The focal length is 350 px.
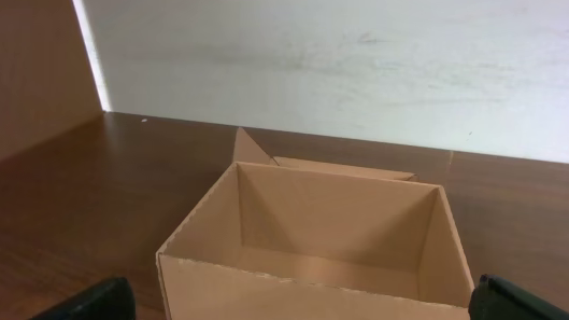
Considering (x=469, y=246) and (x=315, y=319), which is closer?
(x=315, y=319)

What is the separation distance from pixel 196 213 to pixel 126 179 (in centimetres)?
28.3

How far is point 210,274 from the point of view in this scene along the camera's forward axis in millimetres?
216

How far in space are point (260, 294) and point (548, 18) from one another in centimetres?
53.6

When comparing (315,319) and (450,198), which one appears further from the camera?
(450,198)

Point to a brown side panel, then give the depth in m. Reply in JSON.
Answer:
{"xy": [17, 59], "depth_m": 0.565}

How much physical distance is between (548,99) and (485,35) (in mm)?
143

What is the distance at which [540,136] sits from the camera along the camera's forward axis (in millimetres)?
534

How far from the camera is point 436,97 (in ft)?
1.82

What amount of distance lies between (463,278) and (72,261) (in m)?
0.36

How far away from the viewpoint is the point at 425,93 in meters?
0.56

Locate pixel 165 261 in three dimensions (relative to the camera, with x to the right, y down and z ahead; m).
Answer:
(-0.075, 0.064, 0.225)

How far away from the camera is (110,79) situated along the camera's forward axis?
0.72 meters

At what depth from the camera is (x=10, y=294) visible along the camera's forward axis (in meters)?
0.33

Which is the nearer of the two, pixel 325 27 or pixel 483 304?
pixel 483 304

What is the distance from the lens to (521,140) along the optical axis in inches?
21.48

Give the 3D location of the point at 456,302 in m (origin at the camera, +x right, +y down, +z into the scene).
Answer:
(0.104, 0.086, 0.201)

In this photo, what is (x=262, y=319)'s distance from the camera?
8.59 inches

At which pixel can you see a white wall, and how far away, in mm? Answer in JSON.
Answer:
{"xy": [394, 49], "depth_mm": 541}
